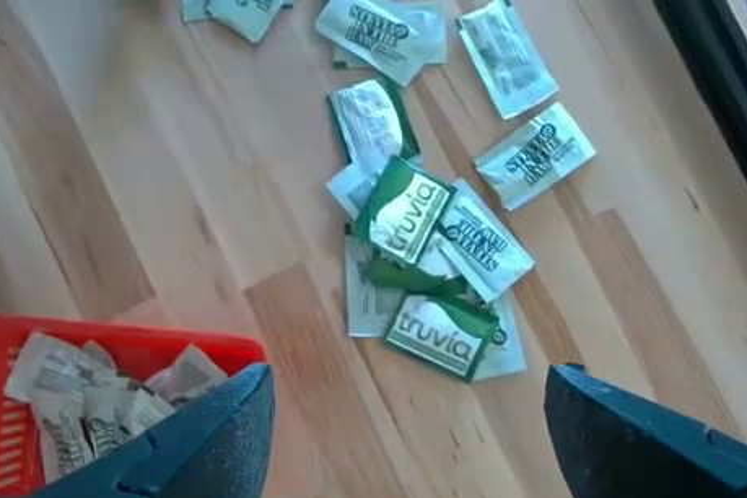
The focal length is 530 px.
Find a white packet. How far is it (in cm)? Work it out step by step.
Pixel: (547, 148)
Edge pixels: (493, 186), (577, 127)
Size in pixels = √((577 - 493)² + (186 - 127)²) = 103 px
Physical size ≈ 5.5 cm
Distance = focal length × physical size / size in pixels = 530 × 5.5 / 103 = 28.3 cm
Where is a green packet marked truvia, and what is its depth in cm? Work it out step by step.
Pixel: (443, 331)
Edge pixels: (399, 310), (483, 349)
Size in pixels = √((483 - 399)² + (349 - 310)²) = 93 px
Physical size ≈ 5.0 cm
Distance = focal length × physical size / size in pixels = 530 × 5.0 / 93 = 28.5 cm
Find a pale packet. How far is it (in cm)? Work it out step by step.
Pixel: (485, 253)
Edge pixels: (446, 207), (512, 284)
Size in pixels = √((512 - 446)² + (284 - 207)²) = 101 px
Physical size ≈ 5.4 cm
Distance = focal length × physical size / size in pixels = 530 × 5.4 / 101 = 28.3 cm
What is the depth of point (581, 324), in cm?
28.6
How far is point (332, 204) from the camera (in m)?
0.29
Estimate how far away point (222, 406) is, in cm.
8.5
